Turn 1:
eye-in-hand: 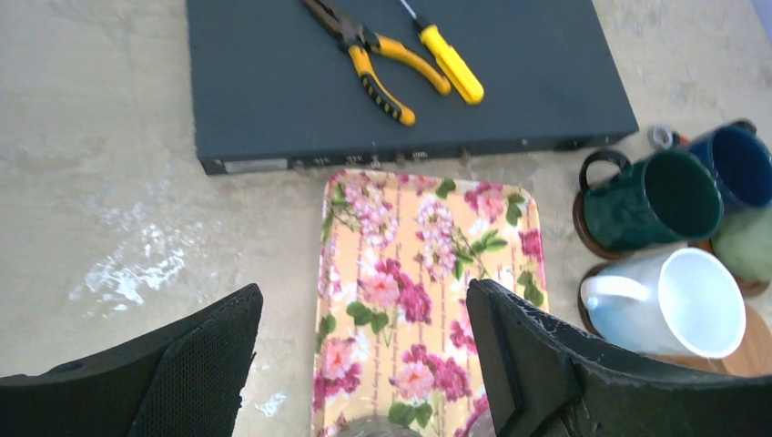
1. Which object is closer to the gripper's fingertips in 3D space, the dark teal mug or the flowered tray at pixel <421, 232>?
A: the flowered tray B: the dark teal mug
A
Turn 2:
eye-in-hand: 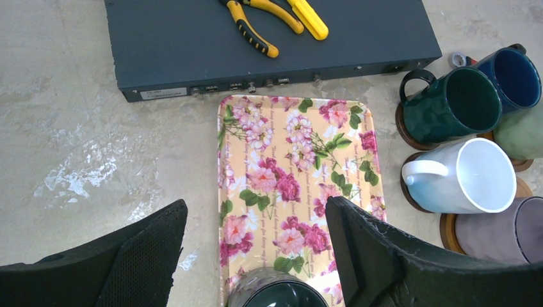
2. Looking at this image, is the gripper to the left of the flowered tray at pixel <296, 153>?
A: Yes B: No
A
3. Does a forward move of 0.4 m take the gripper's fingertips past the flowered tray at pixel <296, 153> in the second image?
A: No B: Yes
B
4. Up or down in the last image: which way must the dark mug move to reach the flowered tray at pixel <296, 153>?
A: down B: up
A
